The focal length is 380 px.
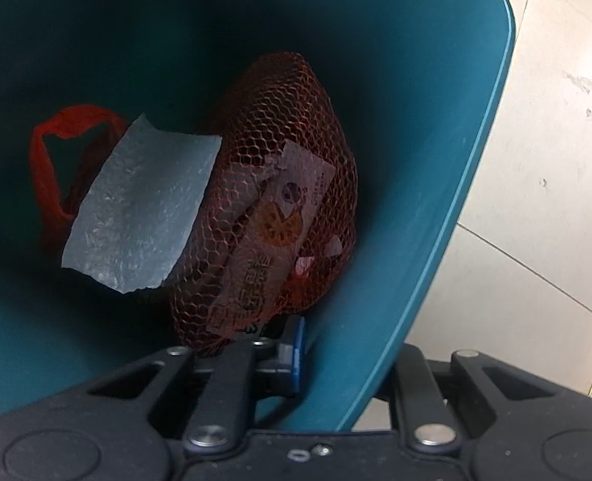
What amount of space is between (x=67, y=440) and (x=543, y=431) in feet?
0.27

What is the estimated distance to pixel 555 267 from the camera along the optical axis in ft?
1.23

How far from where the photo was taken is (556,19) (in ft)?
1.56

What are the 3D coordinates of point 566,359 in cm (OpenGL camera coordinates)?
(31.5, -14.2, -35.2)

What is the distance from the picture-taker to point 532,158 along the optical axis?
40.4 cm

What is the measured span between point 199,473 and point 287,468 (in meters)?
0.01

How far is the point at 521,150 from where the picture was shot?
1.330 feet

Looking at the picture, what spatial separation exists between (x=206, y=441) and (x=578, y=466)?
0.06 metres

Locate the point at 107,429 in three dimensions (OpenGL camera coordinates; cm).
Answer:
(-3.4, -3.3, -5.6)

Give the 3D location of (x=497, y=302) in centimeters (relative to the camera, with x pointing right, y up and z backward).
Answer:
(21.3, -6.7, -36.3)

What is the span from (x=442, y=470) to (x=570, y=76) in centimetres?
63.5

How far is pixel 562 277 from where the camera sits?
1.224ft

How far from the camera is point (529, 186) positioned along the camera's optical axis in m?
0.40

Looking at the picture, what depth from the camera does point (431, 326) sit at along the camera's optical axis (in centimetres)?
35.5

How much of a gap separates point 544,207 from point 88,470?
48.5 cm

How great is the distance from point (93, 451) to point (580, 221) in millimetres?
525

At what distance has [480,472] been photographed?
0.04m

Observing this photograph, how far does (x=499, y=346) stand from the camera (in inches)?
13.90
